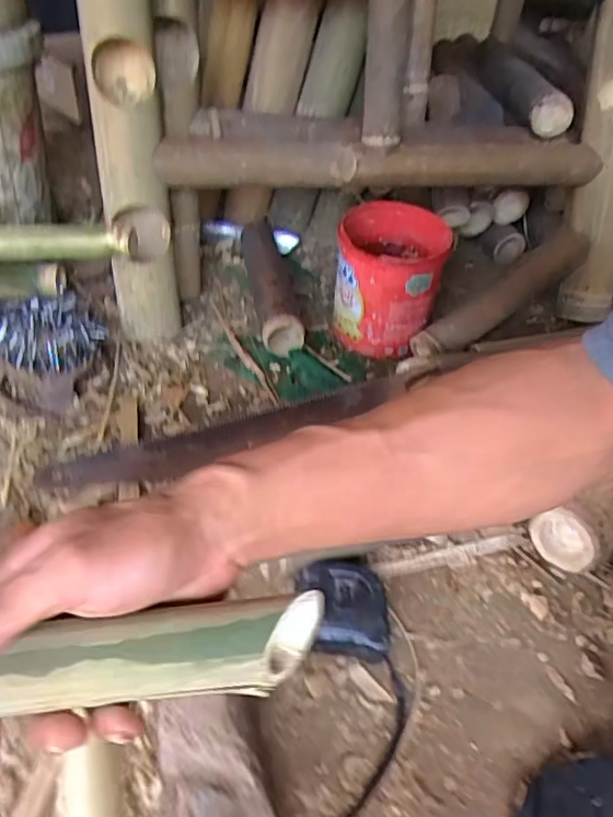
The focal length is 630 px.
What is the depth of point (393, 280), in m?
0.781
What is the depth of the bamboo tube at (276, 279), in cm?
89.4
